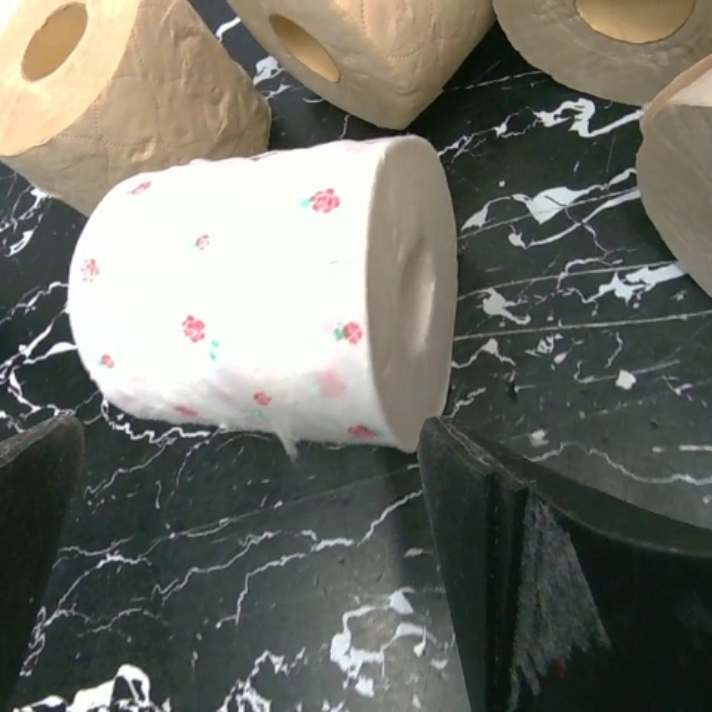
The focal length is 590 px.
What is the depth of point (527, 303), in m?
0.234
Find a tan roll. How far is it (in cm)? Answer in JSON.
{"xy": [100, 92], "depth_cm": 23.3}
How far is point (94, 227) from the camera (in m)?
0.211
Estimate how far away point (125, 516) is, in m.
0.299
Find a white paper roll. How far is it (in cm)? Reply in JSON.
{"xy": [269, 292], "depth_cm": 17.0}
